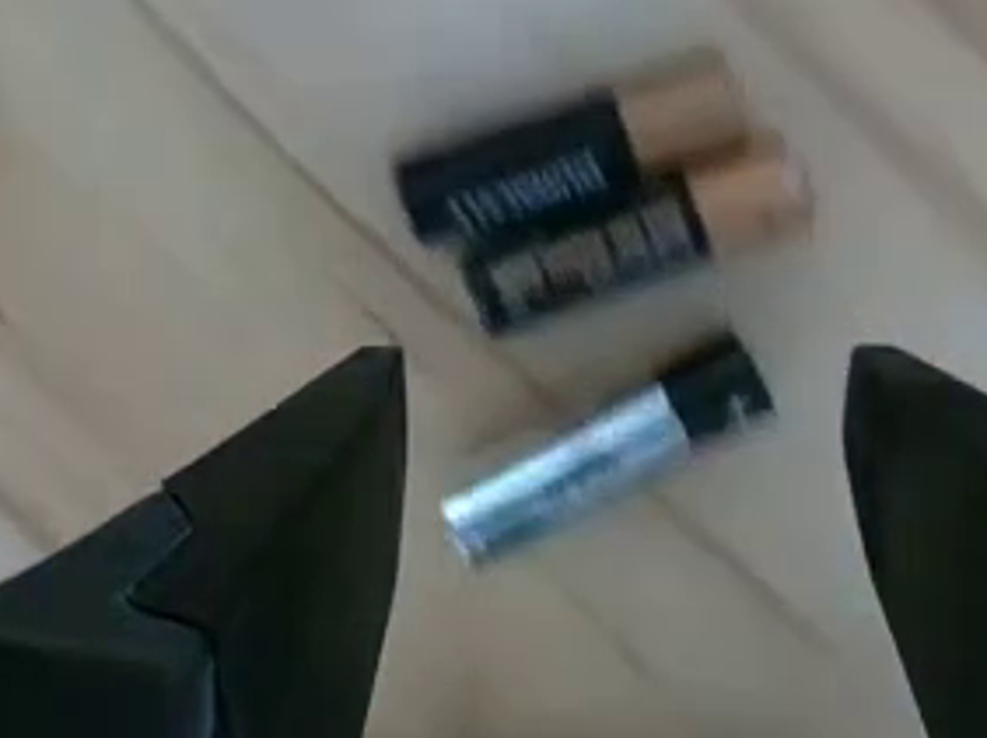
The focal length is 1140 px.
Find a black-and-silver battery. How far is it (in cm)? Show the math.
Position in the image: (705, 396)
Opposite edges: (457, 541), (754, 369)
Span in pixels = sqrt((754 - 457)^2 + (541 - 369)^2) = 343 px
Physical span: about 5.0 cm
Depth = focal length * physical span / span in pixels = 1140 * 5.0 / 343 = 16.6 cm
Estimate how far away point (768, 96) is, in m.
0.164
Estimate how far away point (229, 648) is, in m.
0.061
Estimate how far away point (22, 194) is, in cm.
16.8
